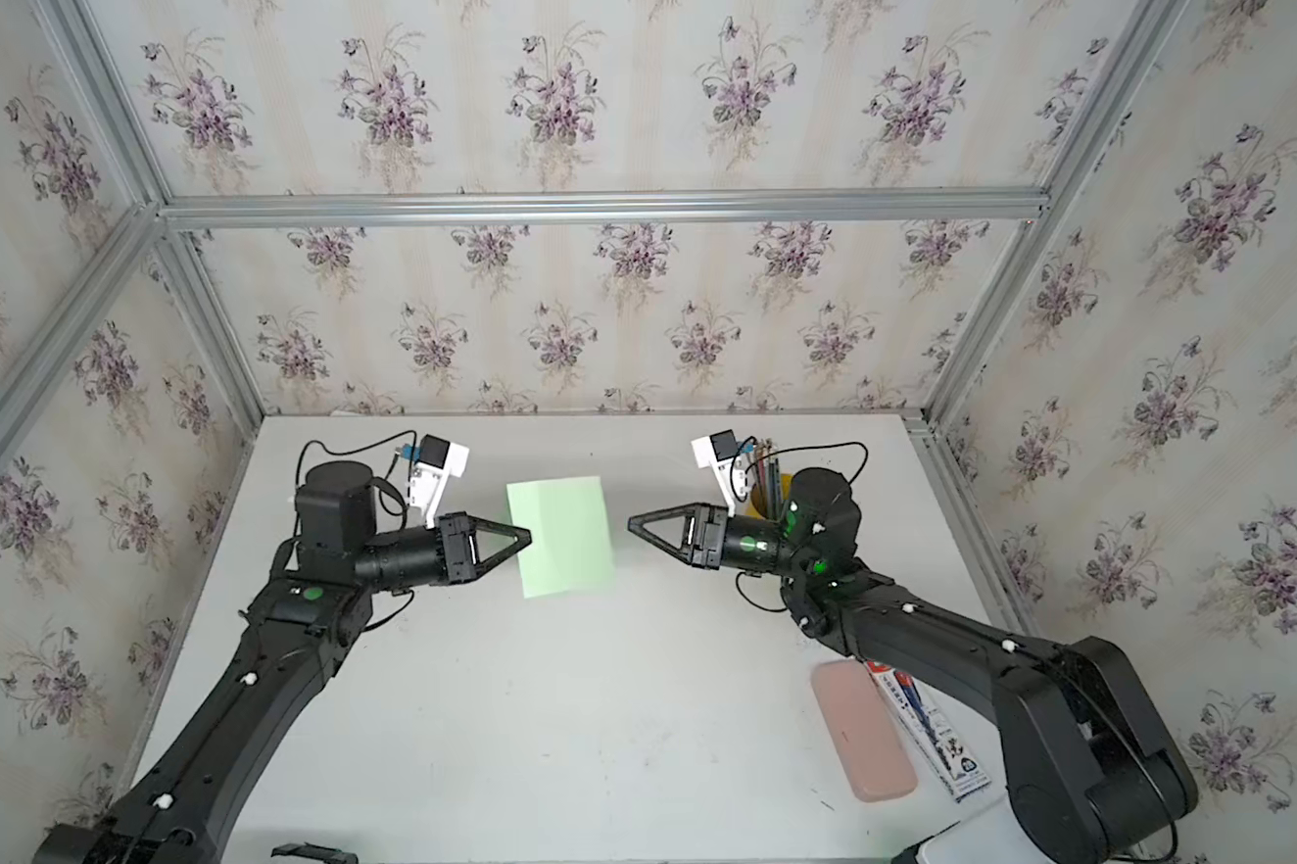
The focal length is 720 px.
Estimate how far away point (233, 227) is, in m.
1.009
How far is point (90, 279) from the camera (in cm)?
82.6
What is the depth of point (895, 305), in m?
1.116
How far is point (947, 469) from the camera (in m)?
1.217
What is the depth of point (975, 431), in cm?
119.1
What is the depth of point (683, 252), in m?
1.058
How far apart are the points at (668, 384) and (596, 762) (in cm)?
64.6
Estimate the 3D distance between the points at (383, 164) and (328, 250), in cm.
16.6
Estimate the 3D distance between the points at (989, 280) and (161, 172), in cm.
117.3
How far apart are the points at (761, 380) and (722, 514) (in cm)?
58.6
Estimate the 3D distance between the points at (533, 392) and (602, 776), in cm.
64.7
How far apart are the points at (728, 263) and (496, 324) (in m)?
0.370
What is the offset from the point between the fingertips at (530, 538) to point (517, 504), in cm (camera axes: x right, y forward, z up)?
-1.4, 1.0, 3.5
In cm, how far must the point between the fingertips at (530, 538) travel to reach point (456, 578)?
10.5
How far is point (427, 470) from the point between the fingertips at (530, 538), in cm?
12.4
